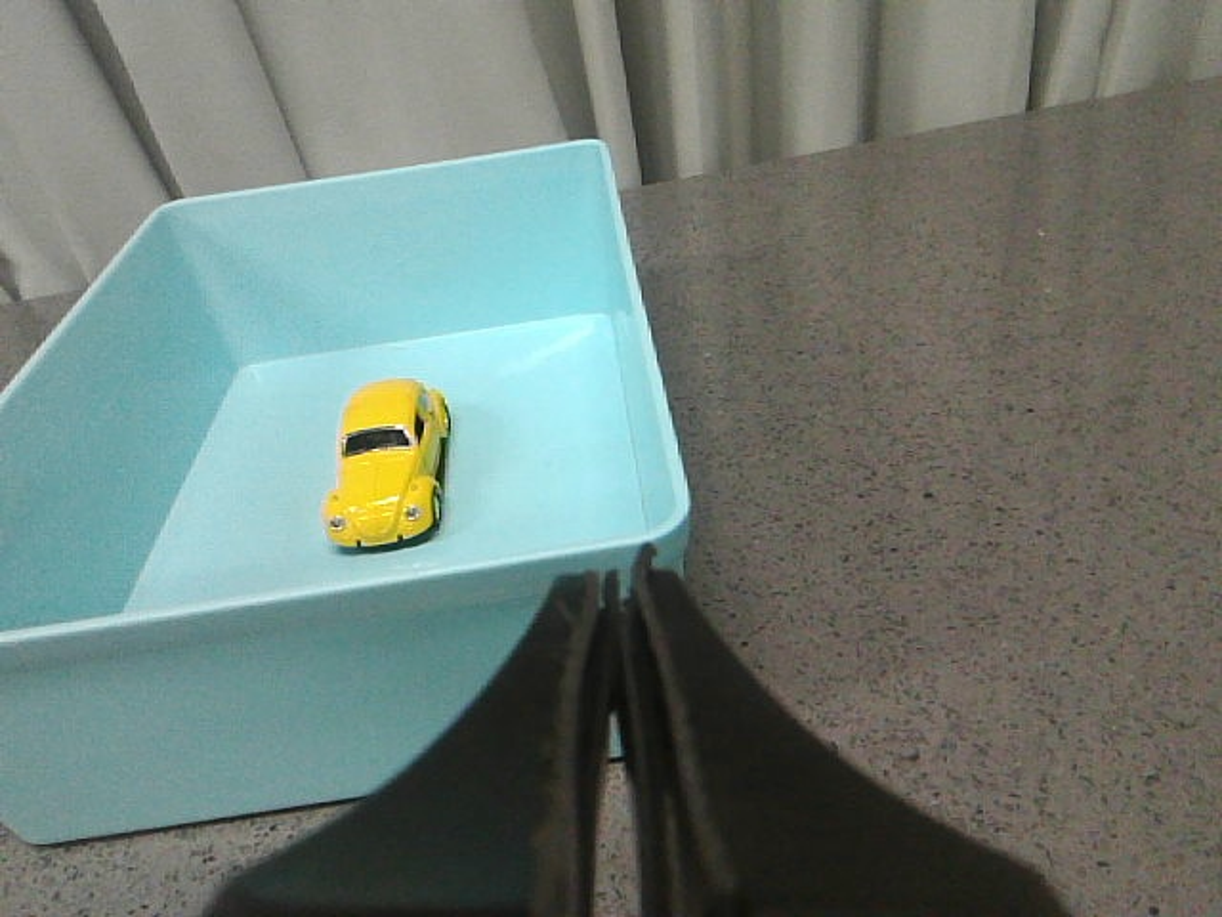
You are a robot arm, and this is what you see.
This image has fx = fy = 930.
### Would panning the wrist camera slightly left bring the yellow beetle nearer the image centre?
Yes.

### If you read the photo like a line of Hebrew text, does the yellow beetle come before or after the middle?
After.

